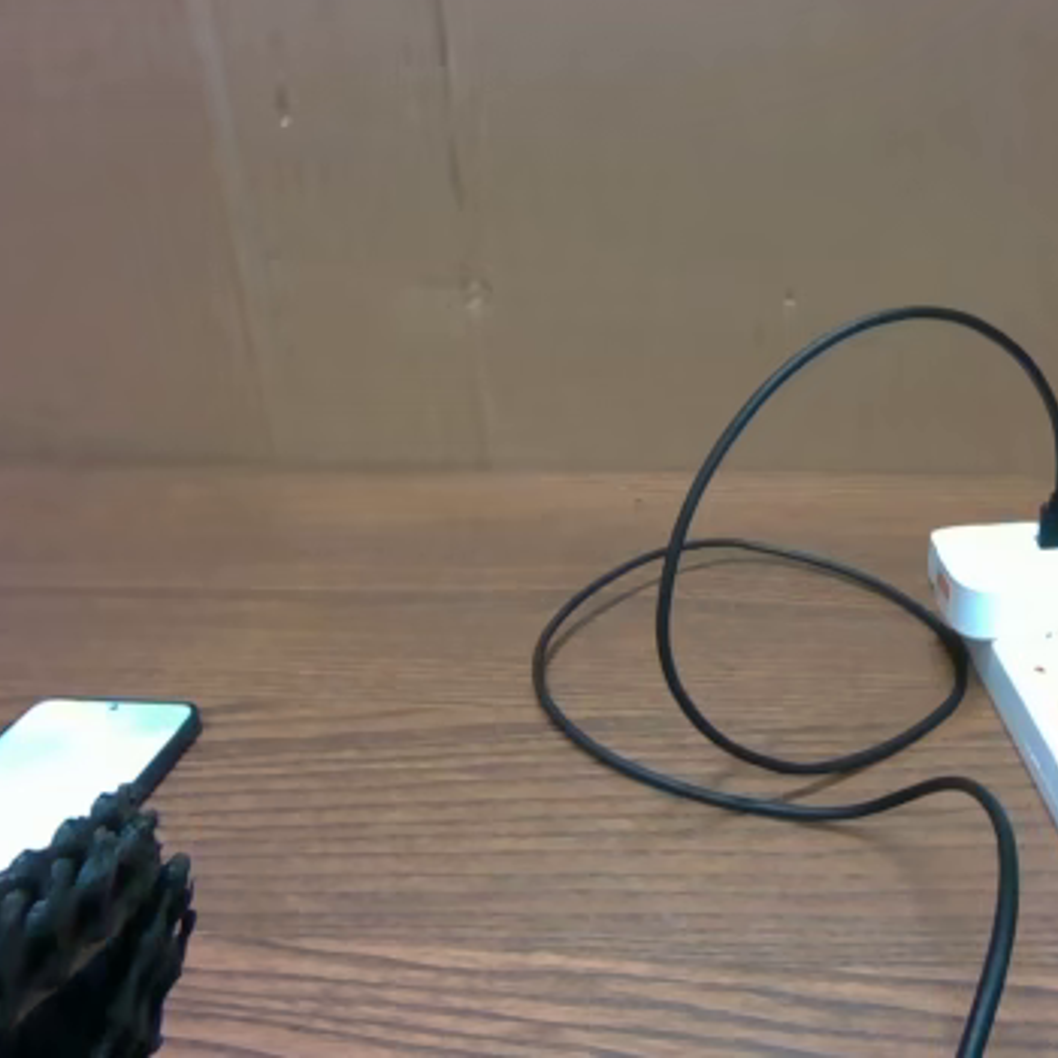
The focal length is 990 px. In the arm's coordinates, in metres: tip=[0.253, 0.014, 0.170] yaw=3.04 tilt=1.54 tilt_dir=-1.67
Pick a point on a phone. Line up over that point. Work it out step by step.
Phone: pixel (86, 745)
Where the gripper would land: below the picture
Offset right in the picture ≈ -0.238 m
Offset up in the picture ≈ 0.232 m
Picture right, in the arm's axes = (cos(yaw), sin(yaw)) = (cos(3.04), sin(3.04)) = (-0.995, 0.101)
Picture up, in the arm's axes = (-sin(yaw), cos(yaw)) = (-0.101, -0.995)
Move = offset right × picture right + offset up × picture up = -0.238 × (-0.995, 0.101) + 0.232 × (-0.101, -0.995) = (0.213, -0.255) m
New position = tip + move = (0.253, 0.014) + (0.213, -0.255) = (0.466, -0.241) m
Distance to move = √(0.213² + (-0.255)²) = 0.332 m
Lined up before the move (within 0.02 m)? 0.332 ≥ 0.02, so no
